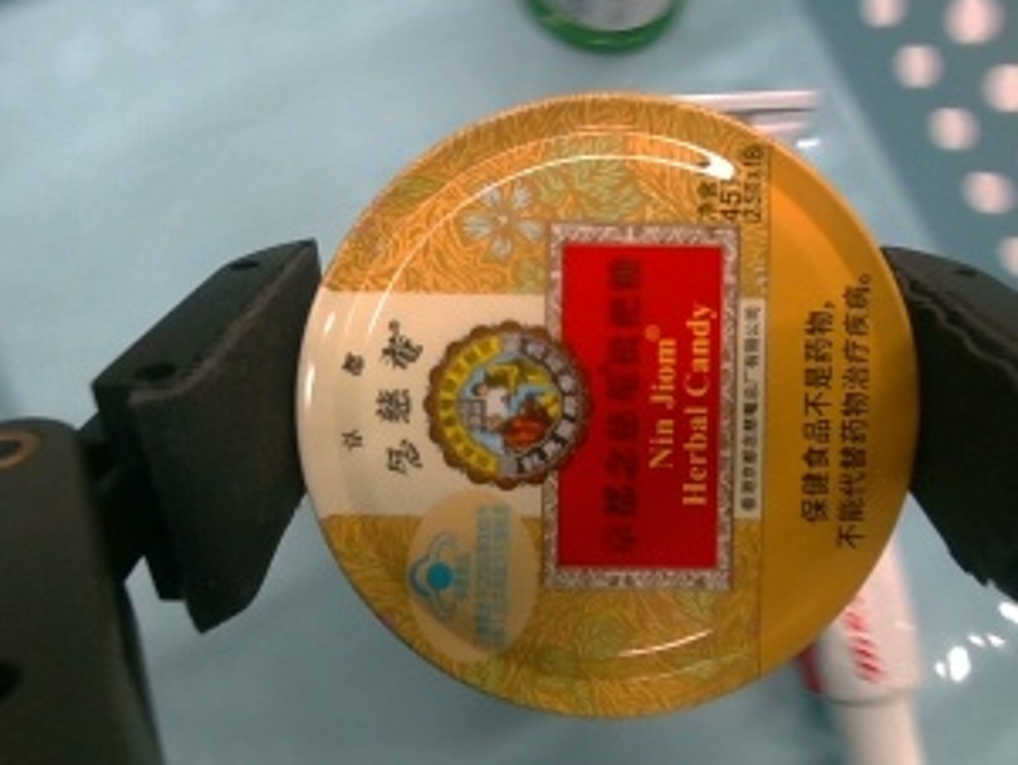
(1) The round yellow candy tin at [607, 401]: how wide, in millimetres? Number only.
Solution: 63
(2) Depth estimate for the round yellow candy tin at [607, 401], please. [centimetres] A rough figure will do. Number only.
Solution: 7
